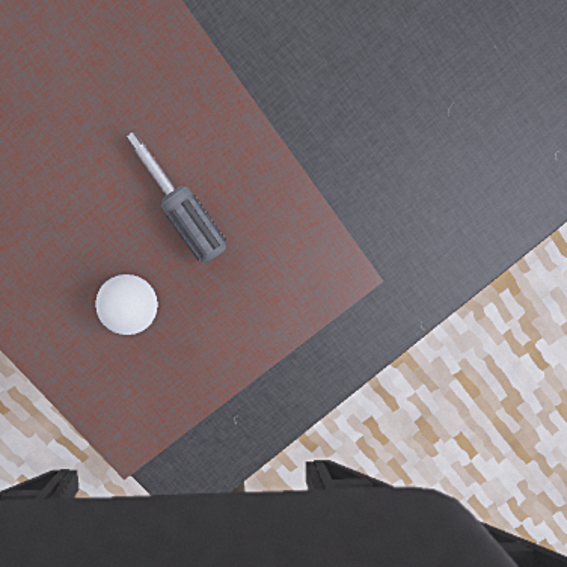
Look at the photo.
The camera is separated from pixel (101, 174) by 0.342 m.
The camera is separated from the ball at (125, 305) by 0.314 m.
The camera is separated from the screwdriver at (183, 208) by 0.331 m.
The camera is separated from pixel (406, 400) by 1.088 m.
